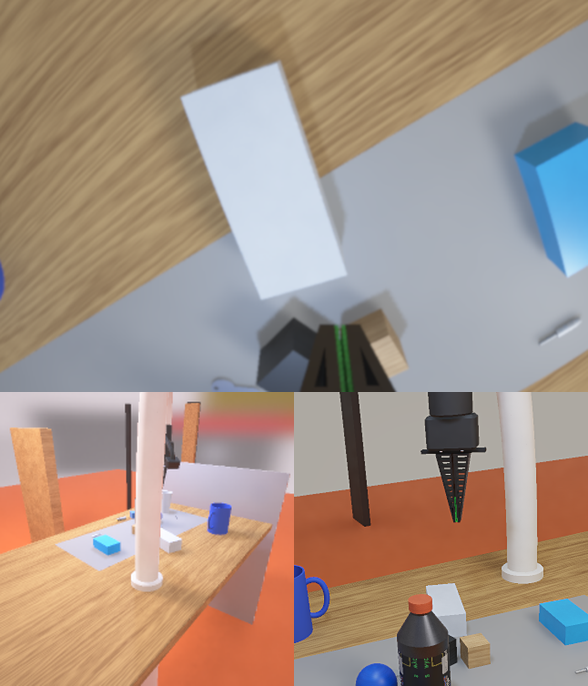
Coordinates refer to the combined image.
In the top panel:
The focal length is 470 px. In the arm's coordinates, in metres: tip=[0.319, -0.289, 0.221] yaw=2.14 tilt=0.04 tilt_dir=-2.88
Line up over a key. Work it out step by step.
Key: at (230, 387)
Spot straight below the gripper: (318, 189)
Error right in the picture ≈ -0.068 m
Error up in the picture ≈ -0.182 m
Picture right, in the arm's axes = (cos(yaw), sin(yaw)) = (cos(2.14), sin(2.14)) = (-0.539, 0.842)
Picture up, in the arm's axes = (-sin(yaw), cos(yaw)) = (-0.842, -0.539)
Move = error right × picture right + error up × picture up = -0.068 × (-0.539, 0.842) + (-0.182) × (-0.842, -0.539) = (0.190, 0.041) m
Target = tip + move = (0.319, -0.289) + (0.190, 0.041) = (0.509, -0.248) m
Length of the move = √(0.190² + 0.041²) = 0.194 m
Lined up before moving (within 0.02 m)? 0.194 ≥ 0.02, so no
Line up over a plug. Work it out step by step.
Plug: at (561, 330)
Spot straight below the gripper: (318, 189)
Error right in the picture ≈ 0.210 m
Error up in the picture ≈ -0.136 m
Picture right, in the arm's axes = (cos(yaw), sin(yaw)) = (cos(2.14), sin(2.14)) = (-0.539, 0.842)
Picture up, in the arm's axes = (-sin(yaw), cos(yaw)) = (-0.842, -0.539)
Move = error right × picture right + error up × picture up = 0.210 × (-0.539, 0.842) + (-0.136) × (-0.842, -0.539) = (0.001, 0.250) m
Target = tip + move = (0.319, -0.289) + (0.001, 0.250) = (0.320, -0.039) m
Length of the move = √(0.001² + 0.250²) = 0.250 m
Lined up before moving (within 0.02 m)? 0.250 ≥ 0.02, so no
